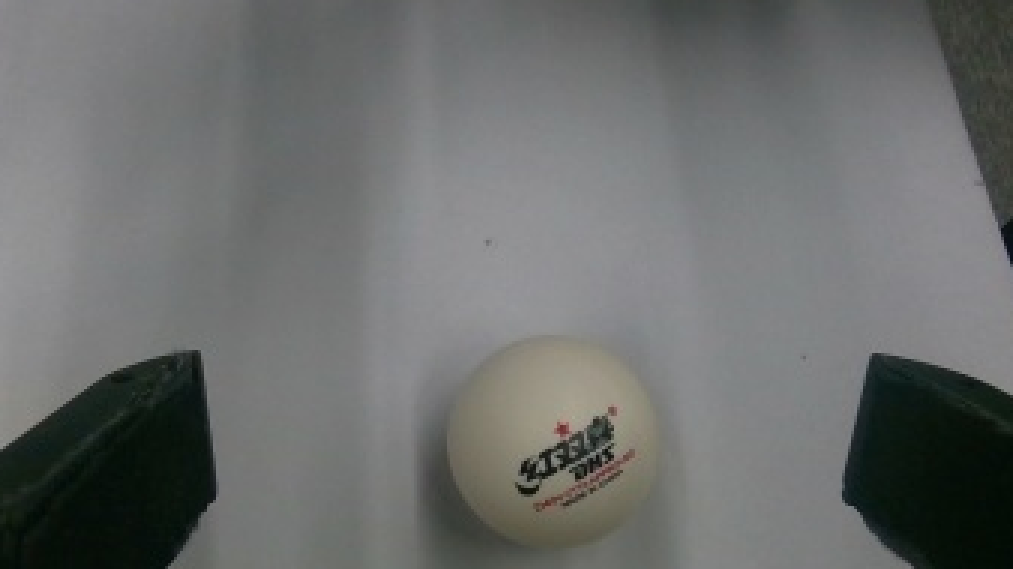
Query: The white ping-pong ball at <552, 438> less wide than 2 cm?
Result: No
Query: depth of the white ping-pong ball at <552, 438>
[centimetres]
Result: 10.6 cm
